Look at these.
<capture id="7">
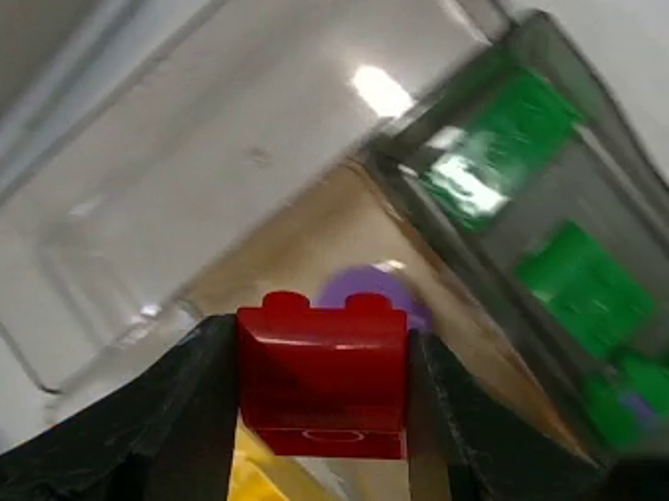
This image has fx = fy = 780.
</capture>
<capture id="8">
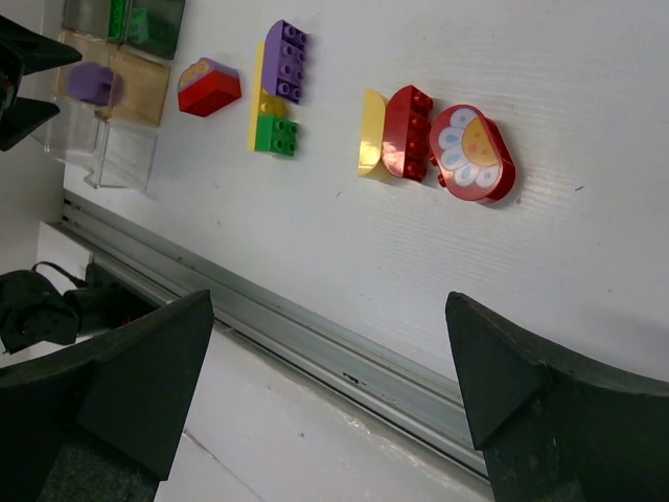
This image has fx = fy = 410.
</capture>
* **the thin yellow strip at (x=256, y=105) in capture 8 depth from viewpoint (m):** 0.362
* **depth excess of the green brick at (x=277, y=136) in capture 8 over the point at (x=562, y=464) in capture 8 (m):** 0.288
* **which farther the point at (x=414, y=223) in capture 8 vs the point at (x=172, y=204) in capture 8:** point at (x=172, y=204) in capture 8
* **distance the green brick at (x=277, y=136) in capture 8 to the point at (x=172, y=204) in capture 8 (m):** 0.208
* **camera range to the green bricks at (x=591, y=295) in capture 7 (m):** 0.298
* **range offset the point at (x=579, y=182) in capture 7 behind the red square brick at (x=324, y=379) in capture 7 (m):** 0.180
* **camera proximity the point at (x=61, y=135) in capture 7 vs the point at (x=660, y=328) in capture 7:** point at (x=660, y=328) in capture 7
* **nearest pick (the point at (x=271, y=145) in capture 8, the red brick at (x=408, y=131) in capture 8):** red brick at (x=408, y=131) in capture 8
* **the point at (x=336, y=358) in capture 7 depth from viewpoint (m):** 0.135
